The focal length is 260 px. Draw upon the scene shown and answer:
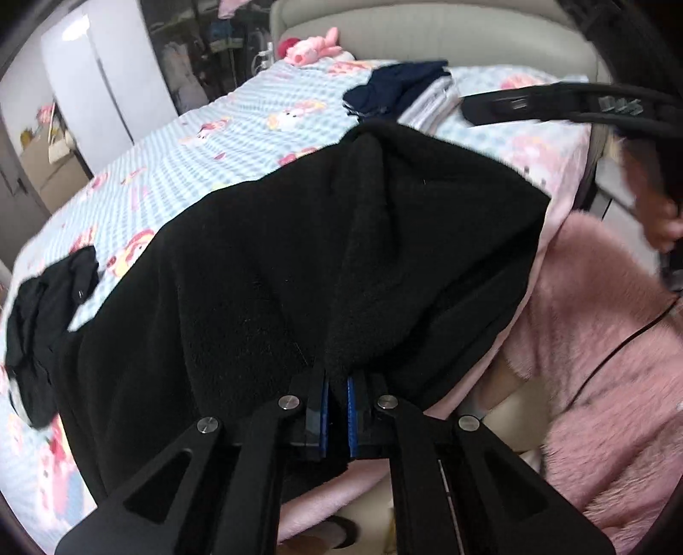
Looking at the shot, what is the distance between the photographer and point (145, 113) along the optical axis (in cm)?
118.9

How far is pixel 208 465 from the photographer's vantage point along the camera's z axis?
0.165ft

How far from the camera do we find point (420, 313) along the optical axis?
11.2 centimetres

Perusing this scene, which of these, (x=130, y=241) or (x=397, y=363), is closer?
(x=397, y=363)

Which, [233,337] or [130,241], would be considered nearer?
[233,337]

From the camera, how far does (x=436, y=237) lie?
129mm

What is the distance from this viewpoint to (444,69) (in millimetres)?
328

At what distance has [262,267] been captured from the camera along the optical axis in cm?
14.0

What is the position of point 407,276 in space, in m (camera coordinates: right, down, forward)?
(0.032, -0.003, 0.119)

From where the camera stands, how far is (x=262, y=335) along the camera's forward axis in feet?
0.404

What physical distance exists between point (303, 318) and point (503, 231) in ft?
0.380

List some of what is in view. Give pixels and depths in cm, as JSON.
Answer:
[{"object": "black fleece garment", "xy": [299, 265], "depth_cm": 13.8}]

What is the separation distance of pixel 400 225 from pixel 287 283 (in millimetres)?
67

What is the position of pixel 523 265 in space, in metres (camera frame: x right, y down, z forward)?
(0.106, -0.010, 0.122)

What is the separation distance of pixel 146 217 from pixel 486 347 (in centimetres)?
58.4

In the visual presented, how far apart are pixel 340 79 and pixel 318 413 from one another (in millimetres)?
828

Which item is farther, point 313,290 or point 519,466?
point 313,290

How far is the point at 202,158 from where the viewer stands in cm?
53.6
